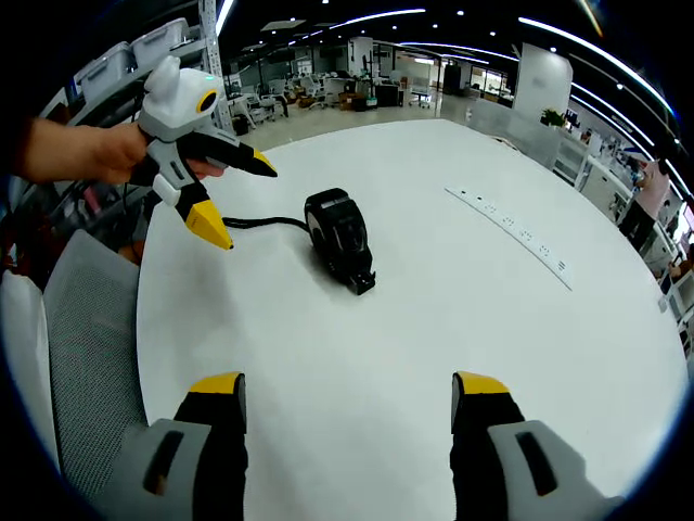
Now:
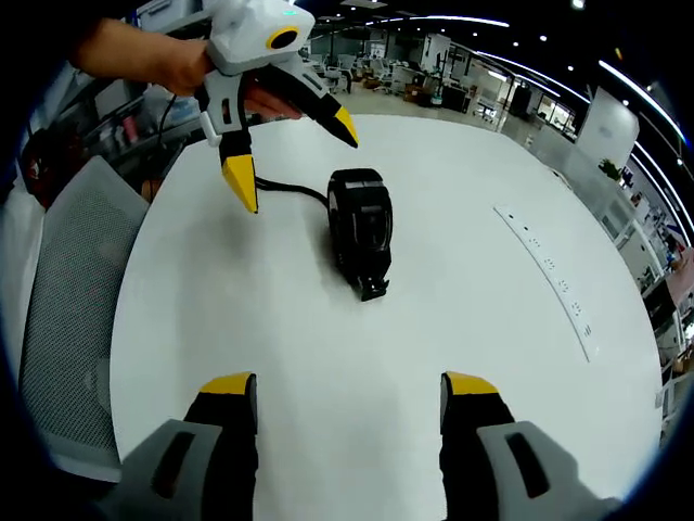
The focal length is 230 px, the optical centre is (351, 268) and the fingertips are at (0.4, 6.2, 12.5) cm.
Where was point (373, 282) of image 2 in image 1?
[362, 278]
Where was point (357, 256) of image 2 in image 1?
[344, 260]
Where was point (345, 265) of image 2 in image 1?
[336, 271]
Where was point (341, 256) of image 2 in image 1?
[331, 265]
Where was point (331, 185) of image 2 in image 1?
[308, 209]
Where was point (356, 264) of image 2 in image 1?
[345, 267]
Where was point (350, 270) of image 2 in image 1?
[342, 274]
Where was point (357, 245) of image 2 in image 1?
[342, 252]
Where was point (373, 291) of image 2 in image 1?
[365, 284]
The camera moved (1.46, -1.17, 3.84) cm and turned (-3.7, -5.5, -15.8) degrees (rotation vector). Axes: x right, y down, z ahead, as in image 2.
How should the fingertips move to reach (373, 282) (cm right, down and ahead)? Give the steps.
In image 1: (362, 278)
Lens distortion: small
With the camera's turn undone = (362, 278) rotated by (3.7, 5.5, 15.8) degrees = (383, 269)
Parallax in y = 269 − 282 = -13 px
Pixels from centre = 269 − 268 = 1 px
Depth = (focal length × move down − pixels from centre × move ahead) ÷ parallax = (230 × (-1.17) − 1 × 3.84) ÷ (-13) = (-269.1 − 3.84) ÷ (-13) = -272.94 ÷ (-13) = 21.0 cm
Right of the camera = (x − centre x) × depth ÷ focal length = (373 − 351) × 21.0 ÷ 230 = 2.0 cm
Down from the camera = (y − centre y) × depth ÷ focal length = (282 − 268) × 21.0 ÷ 230 = 1.3 cm
From the fingertips = (right, down, depth) − fingertips = (2.0, 1.3, 21.0) − (0.4, 6.2, 12.5) = (1.6, -4.9, 8.5) cm
Would closing now pinch that exact spot? no
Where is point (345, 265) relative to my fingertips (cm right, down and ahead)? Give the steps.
In image 1: (336, 271)
Lens distortion: small
With the camera's turn undone = (336, 271) rotated by (3.7, 5.5, 15.8) degrees = (360, 255)
Parallax in x = 360 − 345 = 15 px
Pixels from centre = 360 − 351 = 9 px
Depth = (focal length × move right − pixels from centre × move ahead) ÷ parallax = (230 × 1.46 − 9 × 3.84) ÷ 15 = (335.8 − 34.56) ÷ 15 = 301.24 ÷ 15 = 20.1 cm
Right of the camera = (x − centre x) × depth ÷ focal length = (345 − 351) × 20.1 ÷ 230 = -0.5 cm
Down from the camera = (y − centre y) × depth ÷ focal length = (265 − 268) × 20.1 ÷ 230 = -0.3 cm
From the fingertips = (right, down, depth) − fingertips = (-0.5, -0.3, 20.1) − (0.4, 6.2, 12.5) = (-0.9, -6.5, 7.6) cm
Would closing now pinch that exact spot? no
